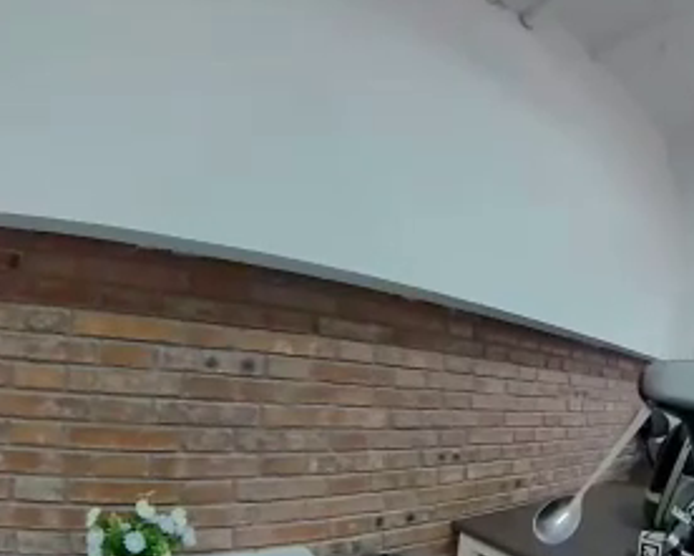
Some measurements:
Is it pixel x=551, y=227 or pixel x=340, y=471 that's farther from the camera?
Pixel x=551, y=227.
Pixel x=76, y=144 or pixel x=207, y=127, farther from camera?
Pixel x=207, y=127.
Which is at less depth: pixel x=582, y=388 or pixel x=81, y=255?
Pixel x=81, y=255.
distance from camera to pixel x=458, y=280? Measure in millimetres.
Roughly 991 millimetres.
